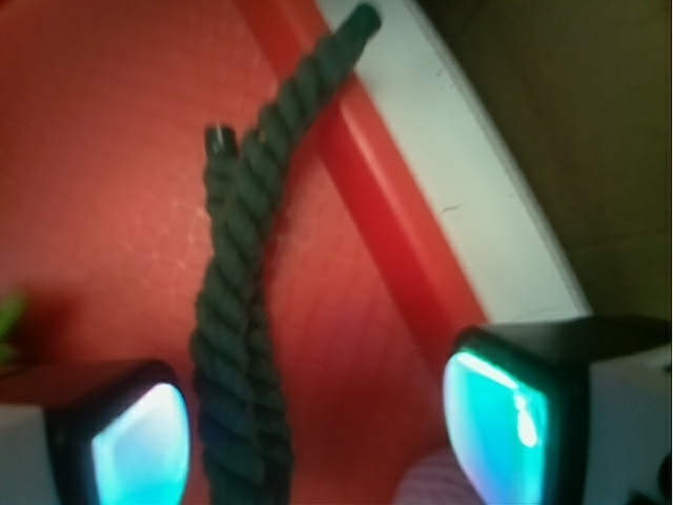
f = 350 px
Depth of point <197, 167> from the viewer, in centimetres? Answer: 9.9 cm
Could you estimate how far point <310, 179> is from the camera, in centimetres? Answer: 9.9 cm
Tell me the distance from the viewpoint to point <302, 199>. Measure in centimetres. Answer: 9.8 cm
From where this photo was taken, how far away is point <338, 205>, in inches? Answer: 3.9 in
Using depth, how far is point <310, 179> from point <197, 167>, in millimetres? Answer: 33 mm
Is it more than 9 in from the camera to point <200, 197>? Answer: no
